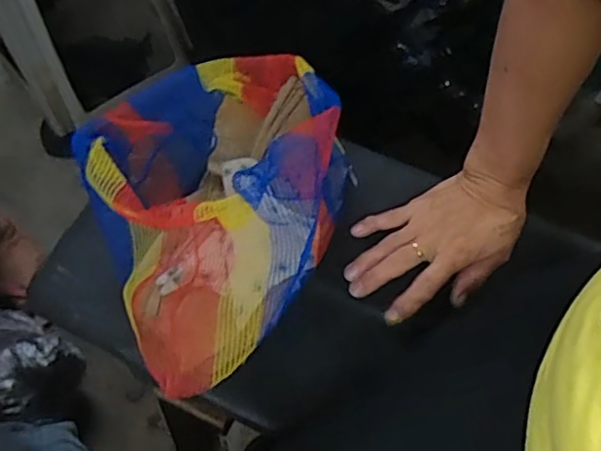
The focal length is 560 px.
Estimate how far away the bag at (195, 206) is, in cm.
46.0
